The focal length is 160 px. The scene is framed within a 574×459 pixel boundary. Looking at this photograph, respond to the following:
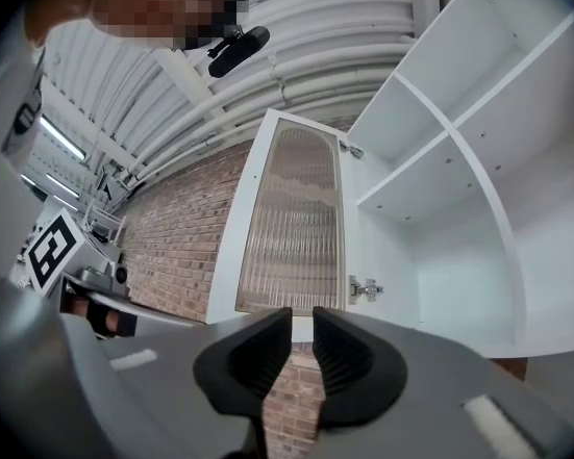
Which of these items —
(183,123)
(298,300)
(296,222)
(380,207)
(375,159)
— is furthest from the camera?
(183,123)

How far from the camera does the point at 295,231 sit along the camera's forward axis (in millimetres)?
324

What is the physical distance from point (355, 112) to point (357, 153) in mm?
822

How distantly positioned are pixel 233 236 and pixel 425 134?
691 millimetres

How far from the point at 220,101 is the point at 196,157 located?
85.0 centimetres

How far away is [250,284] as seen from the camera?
0.266 m

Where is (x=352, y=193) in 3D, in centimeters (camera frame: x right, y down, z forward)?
(18.0, -10.1, 40.4)

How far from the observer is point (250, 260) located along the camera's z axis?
282 mm

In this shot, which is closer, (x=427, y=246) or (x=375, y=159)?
(x=427, y=246)

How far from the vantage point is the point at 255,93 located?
1.156 m

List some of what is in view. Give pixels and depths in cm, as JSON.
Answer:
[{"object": "hinge", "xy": [363, 289], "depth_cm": 30.5}, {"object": "door", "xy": [292, 223], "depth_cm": 32.9}]

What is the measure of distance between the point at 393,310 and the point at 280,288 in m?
0.288

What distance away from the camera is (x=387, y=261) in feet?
1.173

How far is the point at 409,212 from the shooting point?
371 millimetres

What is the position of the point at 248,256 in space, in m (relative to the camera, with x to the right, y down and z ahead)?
(-0.071, 0.050, 0.284)

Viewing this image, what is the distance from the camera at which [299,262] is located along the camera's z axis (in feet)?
0.989

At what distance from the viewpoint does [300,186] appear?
1.212 feet

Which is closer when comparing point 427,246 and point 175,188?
point 427,246
